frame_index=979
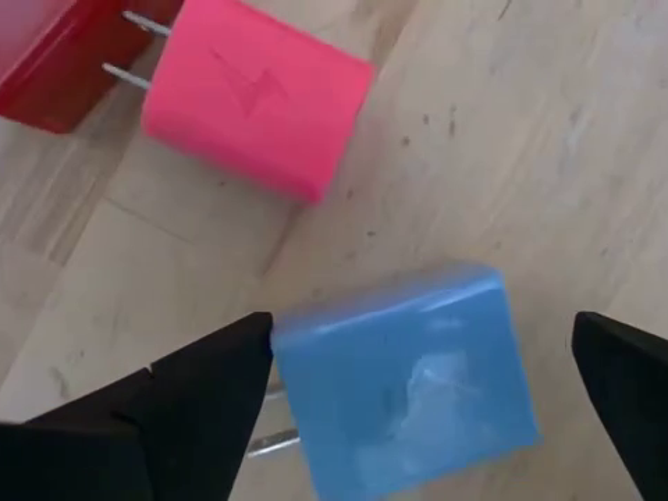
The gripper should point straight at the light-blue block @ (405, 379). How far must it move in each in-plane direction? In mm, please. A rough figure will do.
left by 5 mm, then down by 5 mm
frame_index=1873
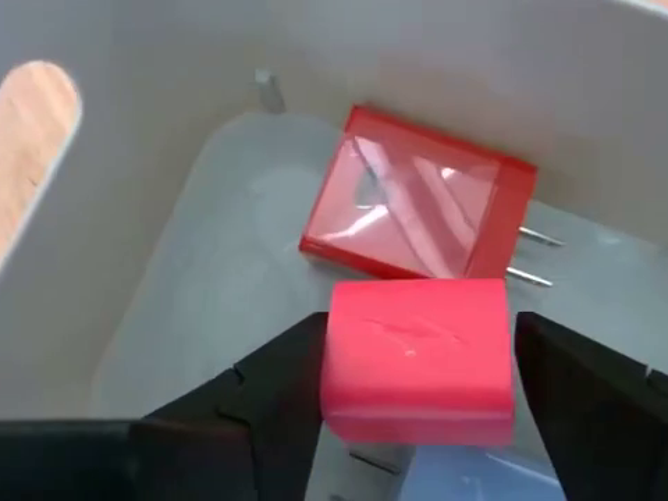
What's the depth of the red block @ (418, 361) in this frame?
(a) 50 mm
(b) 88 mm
(b)
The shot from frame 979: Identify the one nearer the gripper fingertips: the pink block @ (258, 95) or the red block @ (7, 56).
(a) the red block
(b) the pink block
(b)
